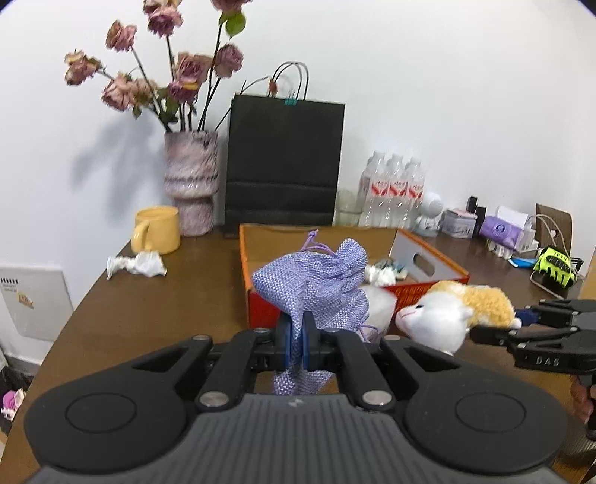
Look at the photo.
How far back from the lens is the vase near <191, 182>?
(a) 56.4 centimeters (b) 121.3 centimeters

(a) 56.4 centimeters

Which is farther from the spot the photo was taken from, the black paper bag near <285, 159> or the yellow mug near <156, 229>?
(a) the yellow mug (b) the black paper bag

(b) the black paper bag

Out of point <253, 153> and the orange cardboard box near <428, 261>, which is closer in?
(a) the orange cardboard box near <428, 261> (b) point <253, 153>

(a) the orange cardboard box near <428, 261>

